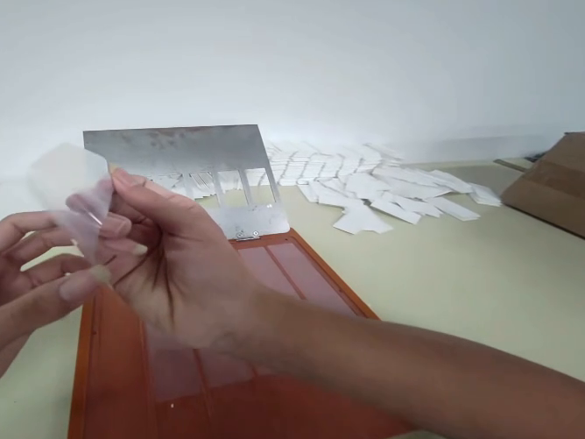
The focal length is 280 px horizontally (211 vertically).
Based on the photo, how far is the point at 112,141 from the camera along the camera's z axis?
1.096 feet

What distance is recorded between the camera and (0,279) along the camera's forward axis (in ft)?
0.384

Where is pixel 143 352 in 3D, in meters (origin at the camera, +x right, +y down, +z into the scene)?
(-0.133, 0.163, 0.248)

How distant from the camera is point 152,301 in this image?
0.135 m

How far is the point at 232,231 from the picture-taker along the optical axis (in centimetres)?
41.3

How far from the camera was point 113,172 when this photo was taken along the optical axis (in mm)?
124

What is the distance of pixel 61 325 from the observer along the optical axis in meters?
0.258

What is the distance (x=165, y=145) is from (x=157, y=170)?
0.055 m

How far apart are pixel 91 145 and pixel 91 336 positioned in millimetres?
317

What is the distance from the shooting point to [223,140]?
1.374 feet

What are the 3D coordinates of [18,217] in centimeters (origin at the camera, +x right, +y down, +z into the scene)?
(-14.7, 0.3, 11.6)

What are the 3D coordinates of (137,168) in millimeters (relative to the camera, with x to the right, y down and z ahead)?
(-216, -96, 352)

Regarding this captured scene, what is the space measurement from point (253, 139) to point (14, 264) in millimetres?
397

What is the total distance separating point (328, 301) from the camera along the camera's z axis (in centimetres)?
36.9

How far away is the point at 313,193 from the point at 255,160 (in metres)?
0.189

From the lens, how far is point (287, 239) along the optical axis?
44.5 cm
